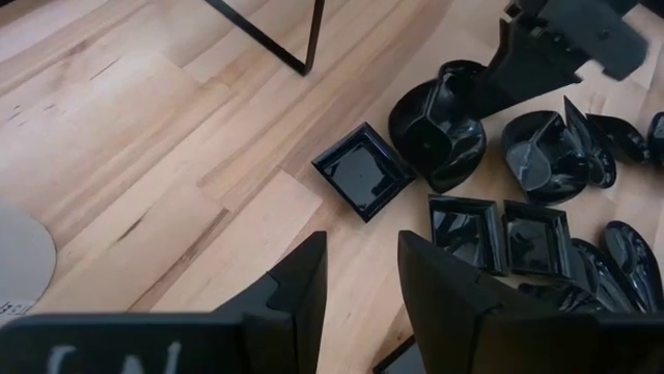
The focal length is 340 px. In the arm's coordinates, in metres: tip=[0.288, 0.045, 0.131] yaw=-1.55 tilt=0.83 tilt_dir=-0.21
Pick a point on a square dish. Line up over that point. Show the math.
Square dish: pixel (363, 171)
Where the gripper would land: (302, 303)
Gap right in the picture ≈ 0.043 m
Gap up in the picture ≈ 0.101 m
Picture right, in the arm's axes = (cos(yaw), sin(yaw)) = (cos(-1.55), sin(-1.55)) = (0.021, -1.000)
Picture up, in the arm's axes = (-sin(yaw), cos(yaw)) = (1.000, 0.021)
Move = gap right · picture right + gap up · picture up = 0.043 · (0.021, -1.000) + 0.101 · (1.000, 0.021) = (0.102, -0.041) m
Target = tip + move = (0.288, 0.045) + (0.102, -0.041) = (0.390, 0.004) m
Distance to move = √(0.102² + (-0.041)²) = 0.110 m
Already lined up (within 0.02 m)? 0.110 ≥ 0.02, so no
